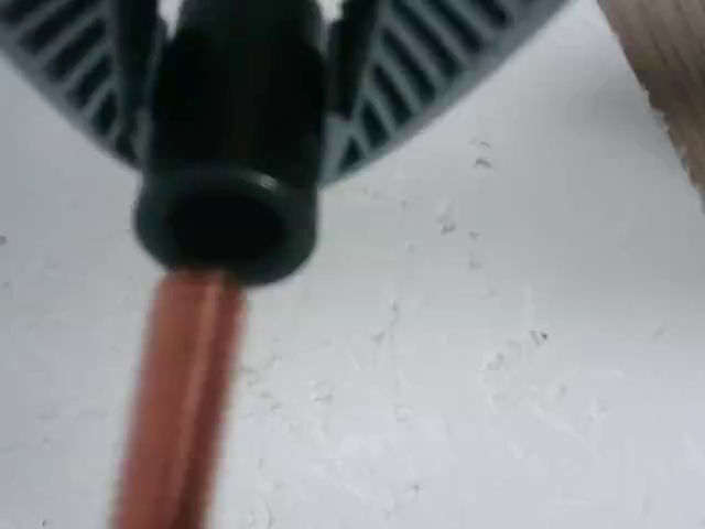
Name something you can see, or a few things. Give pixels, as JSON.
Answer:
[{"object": "black sleeve", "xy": [226, 220]}]

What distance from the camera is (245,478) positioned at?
0.683 feet
